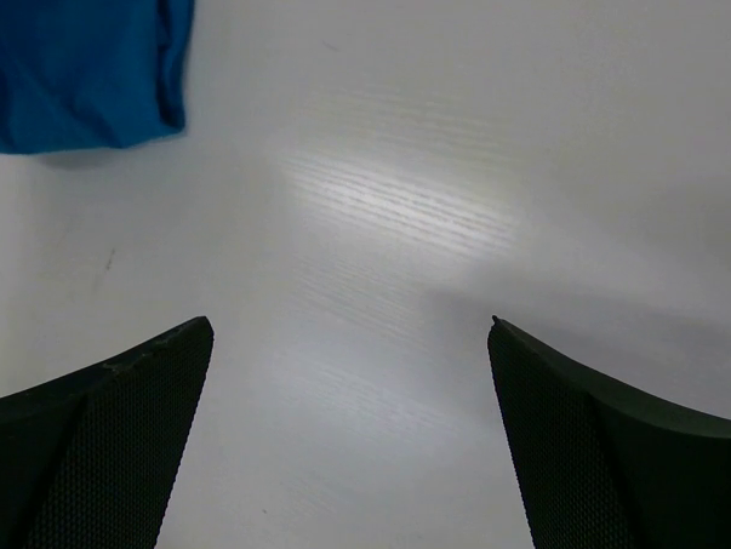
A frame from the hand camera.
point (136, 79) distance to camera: 0.33 metres
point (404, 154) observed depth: 0.28 metres
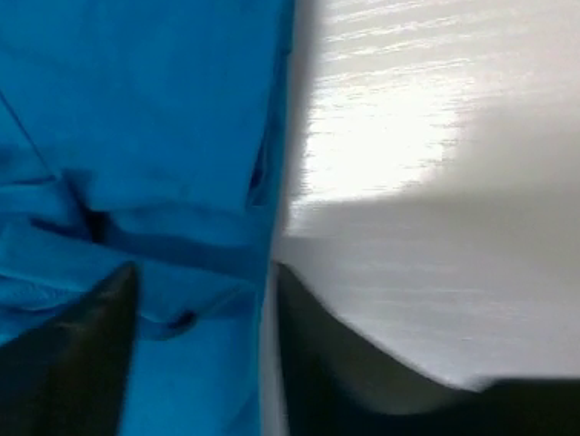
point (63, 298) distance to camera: 0.20 metres
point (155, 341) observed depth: 0.19 metres
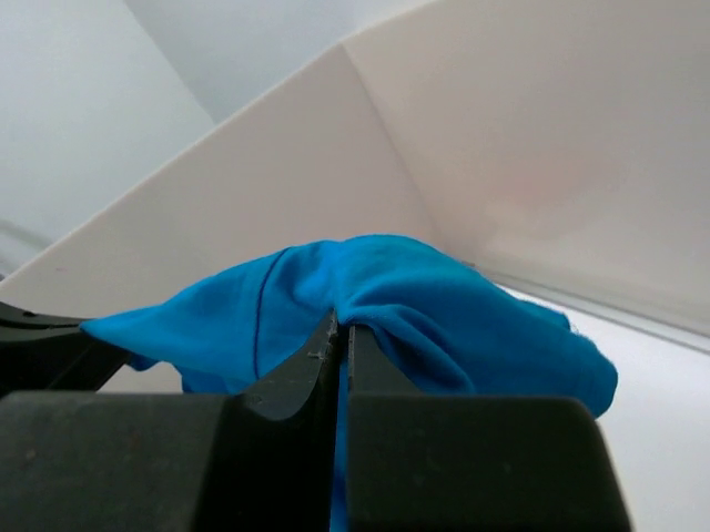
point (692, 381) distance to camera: 0.58 metres
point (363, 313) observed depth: 0.13 metres
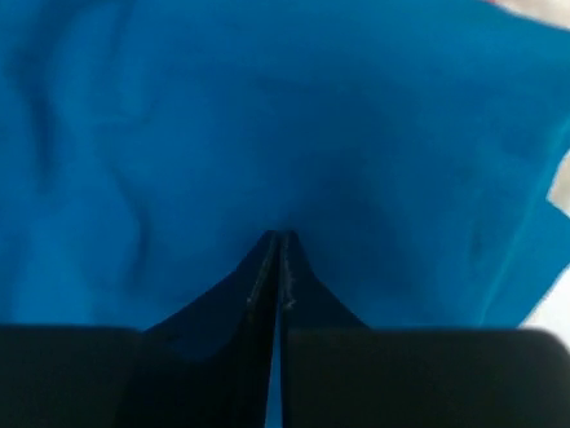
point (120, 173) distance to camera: 0.16 metres
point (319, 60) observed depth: 0.15 metres
